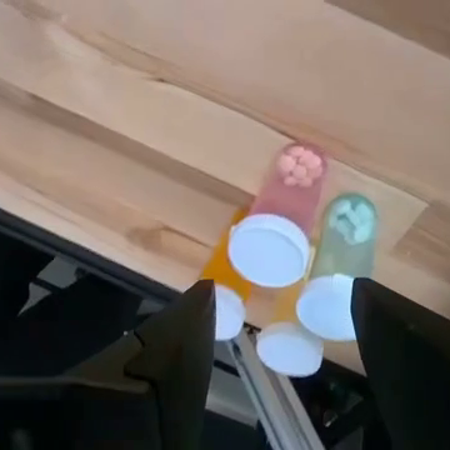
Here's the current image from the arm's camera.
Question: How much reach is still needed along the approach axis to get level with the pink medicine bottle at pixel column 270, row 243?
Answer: That'd be 2.5 cm.

